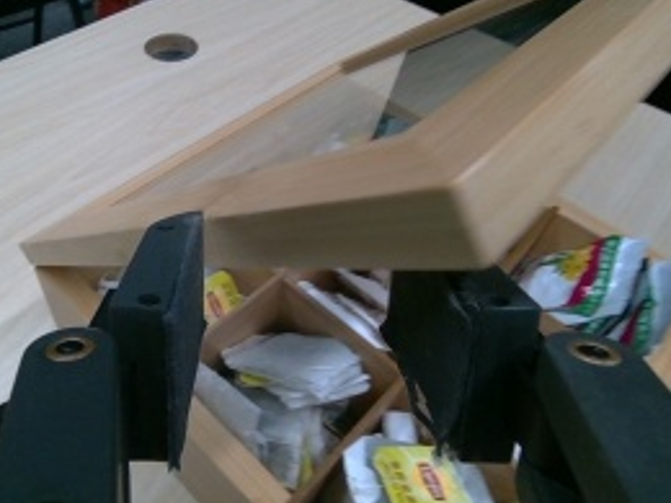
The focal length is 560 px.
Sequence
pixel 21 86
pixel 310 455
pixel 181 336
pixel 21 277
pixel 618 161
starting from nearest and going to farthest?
pixel 181 336 < pixel 310 455 < pixel 21 277 < pixel 21 86 < pixel 618 161

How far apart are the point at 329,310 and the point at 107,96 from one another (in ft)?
1.002

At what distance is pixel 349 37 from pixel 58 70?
274mm

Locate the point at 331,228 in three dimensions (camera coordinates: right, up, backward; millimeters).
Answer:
(-1, 4, -89)

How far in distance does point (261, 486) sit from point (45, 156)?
30.5 cm

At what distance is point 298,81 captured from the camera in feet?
1.600

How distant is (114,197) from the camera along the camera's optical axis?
0.267 metres

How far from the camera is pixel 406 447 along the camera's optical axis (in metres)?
0.219

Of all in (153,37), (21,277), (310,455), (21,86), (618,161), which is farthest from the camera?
(153,37)

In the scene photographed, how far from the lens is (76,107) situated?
16.67 inches

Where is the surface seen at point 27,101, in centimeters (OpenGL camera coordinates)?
(-24.9, 12.1, -41.8)

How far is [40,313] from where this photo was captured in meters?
0.302

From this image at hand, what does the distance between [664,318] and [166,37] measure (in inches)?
17.82

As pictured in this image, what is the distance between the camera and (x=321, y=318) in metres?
0.249

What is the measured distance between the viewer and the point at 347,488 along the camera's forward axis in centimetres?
21.5

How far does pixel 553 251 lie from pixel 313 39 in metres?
0.328

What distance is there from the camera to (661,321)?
274 millimetres

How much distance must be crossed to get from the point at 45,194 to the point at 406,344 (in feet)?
1.117

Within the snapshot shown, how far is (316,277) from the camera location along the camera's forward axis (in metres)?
0.274

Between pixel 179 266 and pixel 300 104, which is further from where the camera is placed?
pixel 300 104

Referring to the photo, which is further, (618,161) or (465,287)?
(618,161)

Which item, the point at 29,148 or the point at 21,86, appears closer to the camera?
the point at 29,148

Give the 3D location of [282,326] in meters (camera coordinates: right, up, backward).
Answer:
(-0.026, -0.036, -0.268)
